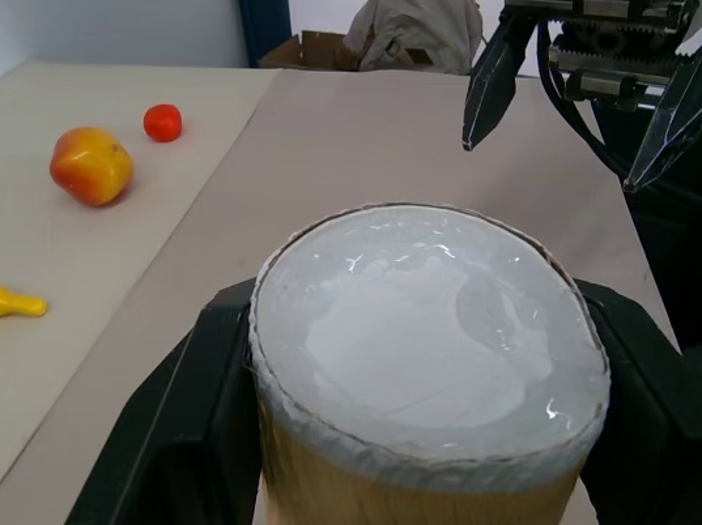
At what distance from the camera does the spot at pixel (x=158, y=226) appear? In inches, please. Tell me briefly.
The z-distance from the camera to the spot at pixel (x=158, y=226) is 18.0 inches.

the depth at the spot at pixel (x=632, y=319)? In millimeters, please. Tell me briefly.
Along the camera's viewing axis, the spot at pixel (x=632, y=319) is 73 millimeters out.

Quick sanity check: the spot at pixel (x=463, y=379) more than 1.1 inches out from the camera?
yes

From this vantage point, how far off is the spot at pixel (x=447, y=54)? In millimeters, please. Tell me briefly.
The z-distance from the camera to the spot at pixel (x=447, y=54) is 1176 millimeters.

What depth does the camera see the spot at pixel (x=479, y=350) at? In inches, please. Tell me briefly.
The range from the camera to the spot at pixel (x=479, y=350) is 2.7 inches.

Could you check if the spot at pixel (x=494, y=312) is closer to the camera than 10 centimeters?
yes

